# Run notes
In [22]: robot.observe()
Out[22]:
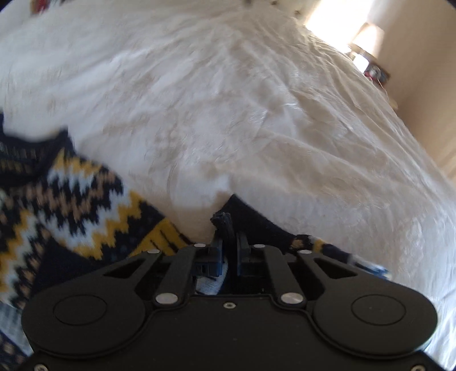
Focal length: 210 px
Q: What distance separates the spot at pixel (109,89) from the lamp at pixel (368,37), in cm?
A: Measured point to point, the spot at pixel (109,89) and the lamp at pixel (368,37) are 164.6 cm apart.
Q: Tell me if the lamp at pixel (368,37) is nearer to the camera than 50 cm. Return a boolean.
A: false
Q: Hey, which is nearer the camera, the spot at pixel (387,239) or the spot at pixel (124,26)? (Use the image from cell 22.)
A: In the depth comparison of the spot at pixel (387,239) and the spot at pixel (124,26), the closer one is the spot at pixel (387,239).
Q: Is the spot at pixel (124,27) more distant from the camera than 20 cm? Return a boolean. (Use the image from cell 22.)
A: true
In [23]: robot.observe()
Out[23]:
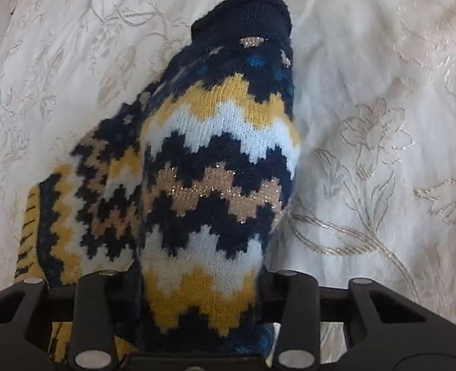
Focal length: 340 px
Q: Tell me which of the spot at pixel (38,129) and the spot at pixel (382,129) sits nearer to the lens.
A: Between the spot at pixel (382,129) and the spot at pixel (38,129), the nearer to the camera turns out to be the spot at pixel (382,129).
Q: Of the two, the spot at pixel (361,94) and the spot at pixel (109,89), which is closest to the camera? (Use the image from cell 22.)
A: Depth-wise, of the spot at pixel (361,94) and the spot at pixel (109,89), the nearer is the spot at pixel (109,89).
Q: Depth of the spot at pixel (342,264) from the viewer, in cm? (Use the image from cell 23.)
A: The spot at pixel (342,264) has a depth from the camera of 13.8 cm.
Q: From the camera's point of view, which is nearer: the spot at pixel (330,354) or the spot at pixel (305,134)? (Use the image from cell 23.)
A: Out of the spot at pixel (330,354) and the spot at pixel (305,134), closest to the camera is the spot at pixel (330,354).
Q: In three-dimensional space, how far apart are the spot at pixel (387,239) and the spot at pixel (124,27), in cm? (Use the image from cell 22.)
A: The distance from the spot at pixel (387,239) to the spot at pixel (124,27) is 70.0 cm.
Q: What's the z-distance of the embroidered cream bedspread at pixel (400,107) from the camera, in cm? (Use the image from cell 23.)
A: The estimated depth of the embroidered cream bedspread at pixel (400,107) from the camera is 13.8 cm.
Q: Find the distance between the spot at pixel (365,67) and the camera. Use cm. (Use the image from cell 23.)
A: From the lens, the spot at pixel (365,67) is about 15.5 cm away.
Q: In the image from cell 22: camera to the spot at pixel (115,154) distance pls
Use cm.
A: The depth at the spot at pixel (115,154) is 19.1 cm.
